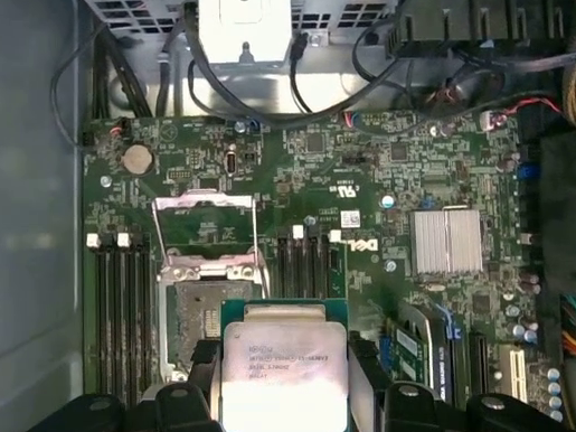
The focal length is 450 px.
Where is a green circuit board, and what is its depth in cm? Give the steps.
Pixel: (337, 190)
Edges: (84, 261), (520, 261)
Size in the image = 520 − 84 = 436 px
Physical size ≈ 30.0 cm
Distance from the camera = focal length × physical size / size in the image = 450 × 30.0 / 436 = 31.0 cm
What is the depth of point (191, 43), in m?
0.24
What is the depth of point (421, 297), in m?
0.30
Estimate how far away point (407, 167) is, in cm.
30.7
